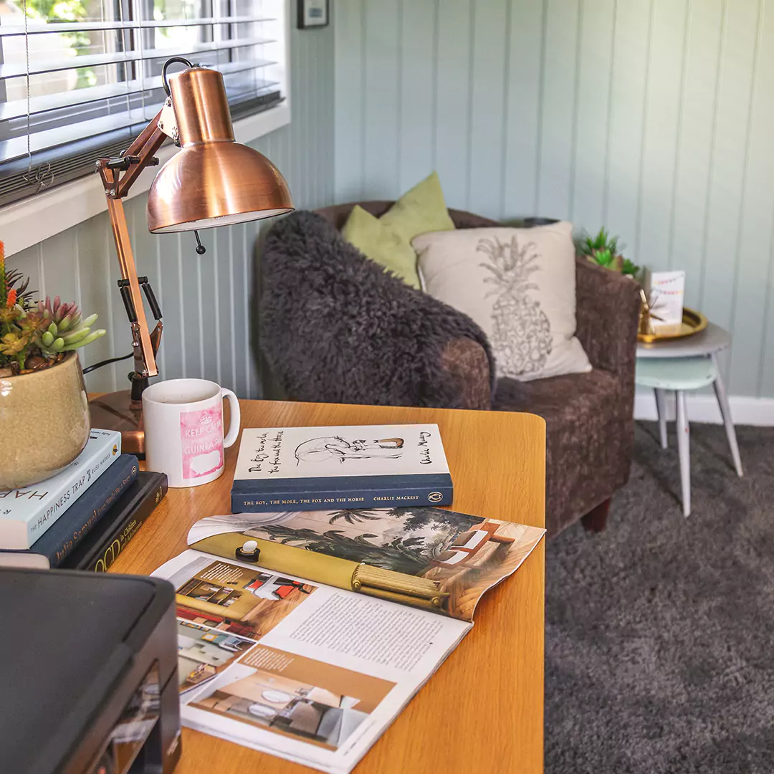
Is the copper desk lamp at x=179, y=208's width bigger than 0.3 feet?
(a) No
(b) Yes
(b) Yes
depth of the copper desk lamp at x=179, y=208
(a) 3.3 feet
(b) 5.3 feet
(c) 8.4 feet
(b) 5.3 feet
